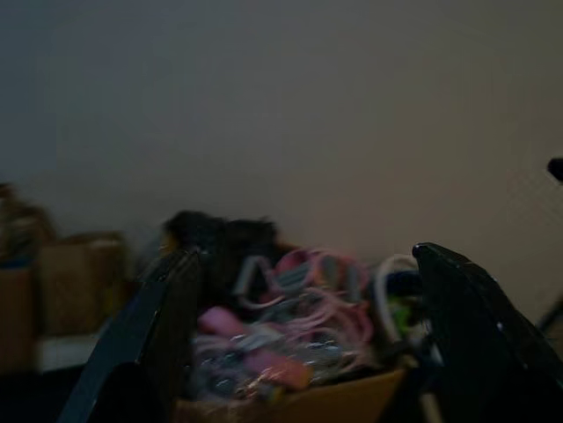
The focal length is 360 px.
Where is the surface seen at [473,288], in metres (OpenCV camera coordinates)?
(0.043, 0.017, 0.081)

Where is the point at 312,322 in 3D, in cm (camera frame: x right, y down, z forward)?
(5.5, 22.7, 74.1)

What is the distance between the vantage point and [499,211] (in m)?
0.922

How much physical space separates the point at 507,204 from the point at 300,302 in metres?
0.590

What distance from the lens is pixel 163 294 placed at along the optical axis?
0.080m

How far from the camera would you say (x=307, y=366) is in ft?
2.152

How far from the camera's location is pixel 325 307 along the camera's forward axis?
0.756m

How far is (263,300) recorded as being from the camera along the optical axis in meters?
0.773

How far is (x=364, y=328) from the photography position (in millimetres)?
787

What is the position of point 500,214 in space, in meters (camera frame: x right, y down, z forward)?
(0.555, 0.007, 0.925)

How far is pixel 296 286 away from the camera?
760 mm

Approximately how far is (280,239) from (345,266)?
201 millimetres

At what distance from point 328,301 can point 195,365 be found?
292 millimetres

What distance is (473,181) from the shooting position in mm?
885

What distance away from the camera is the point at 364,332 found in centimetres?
77.7
